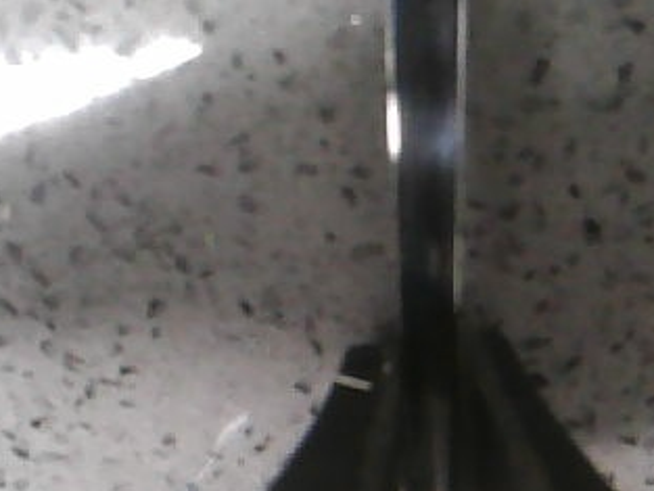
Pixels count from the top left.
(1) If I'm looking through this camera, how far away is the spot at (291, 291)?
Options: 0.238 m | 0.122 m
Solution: 0.122 m
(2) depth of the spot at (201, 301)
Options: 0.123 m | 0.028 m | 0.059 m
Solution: 0.123 m
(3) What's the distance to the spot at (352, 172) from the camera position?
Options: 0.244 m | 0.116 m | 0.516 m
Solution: 0.116 m
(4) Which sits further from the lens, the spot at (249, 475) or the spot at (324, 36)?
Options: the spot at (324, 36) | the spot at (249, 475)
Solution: the spot at (249, 475)
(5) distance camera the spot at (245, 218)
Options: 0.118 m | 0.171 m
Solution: 0.118 m
